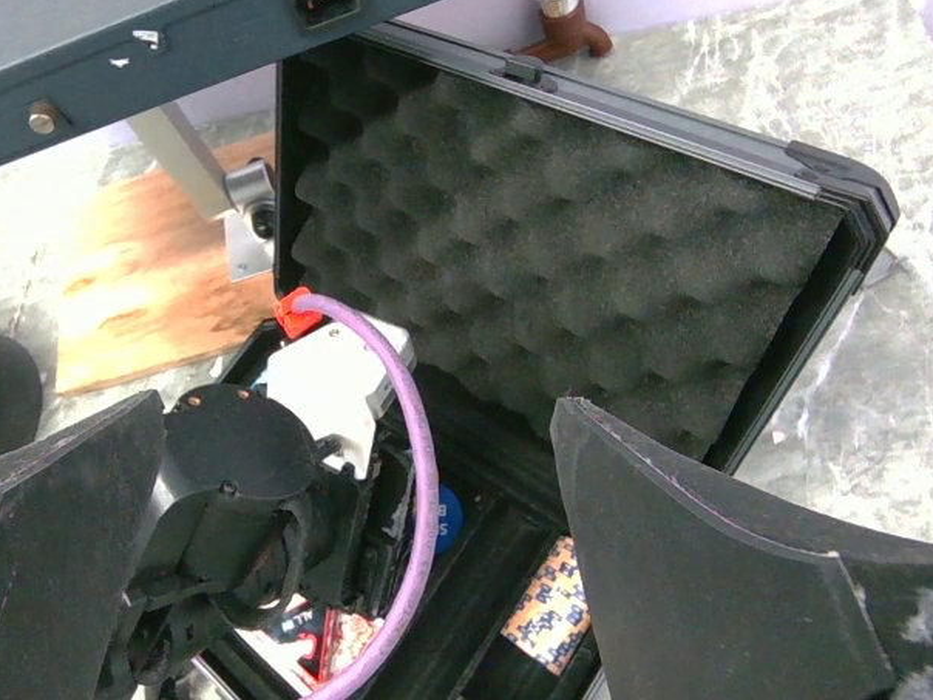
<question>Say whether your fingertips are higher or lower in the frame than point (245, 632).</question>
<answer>The fingertips are higher in the frame.</answer>
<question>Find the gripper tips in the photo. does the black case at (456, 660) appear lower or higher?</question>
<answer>In the photo, the black case at (456, 660) appears lower than the gripper tips.</answer>
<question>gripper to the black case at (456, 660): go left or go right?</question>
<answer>Pretty sure it's right.</answer>
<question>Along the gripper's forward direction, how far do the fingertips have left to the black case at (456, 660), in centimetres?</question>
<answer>Something like 2.4 cm.</answer>
